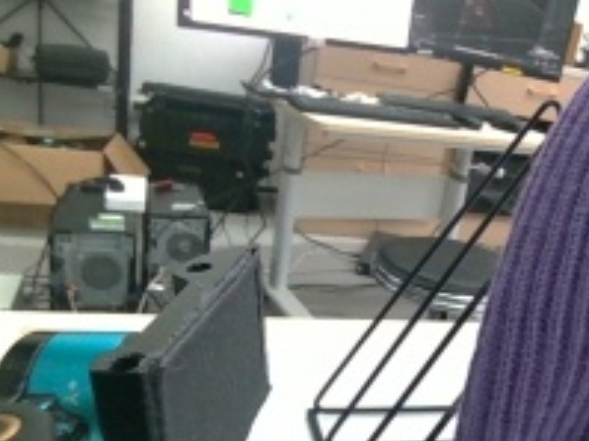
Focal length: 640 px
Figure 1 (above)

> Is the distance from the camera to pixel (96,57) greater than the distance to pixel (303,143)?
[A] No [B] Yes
[B] Yes
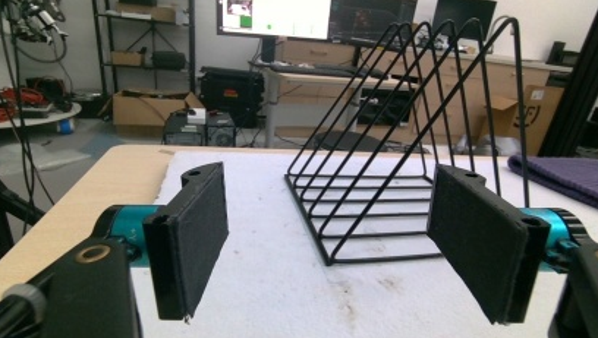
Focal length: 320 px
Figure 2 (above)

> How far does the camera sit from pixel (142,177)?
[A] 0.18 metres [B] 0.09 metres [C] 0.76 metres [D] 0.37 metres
[D] 0.37 metres
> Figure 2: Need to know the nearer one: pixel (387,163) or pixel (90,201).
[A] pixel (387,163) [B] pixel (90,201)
[B] pixel (90,201)
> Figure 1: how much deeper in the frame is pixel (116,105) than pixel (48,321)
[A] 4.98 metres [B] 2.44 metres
[B] 2.44 metres
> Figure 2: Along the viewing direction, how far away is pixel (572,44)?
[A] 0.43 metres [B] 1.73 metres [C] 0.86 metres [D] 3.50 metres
[D] 3.50 metres
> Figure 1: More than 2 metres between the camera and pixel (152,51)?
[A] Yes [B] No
[A] Yes
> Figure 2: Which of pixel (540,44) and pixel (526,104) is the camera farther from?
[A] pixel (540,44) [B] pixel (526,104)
[A] pixel (540,44)
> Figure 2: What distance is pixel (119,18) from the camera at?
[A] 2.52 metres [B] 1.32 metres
[A] 2.52 metres
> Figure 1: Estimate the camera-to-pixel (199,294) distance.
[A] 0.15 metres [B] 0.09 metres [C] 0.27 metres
[B] 0.09 metres
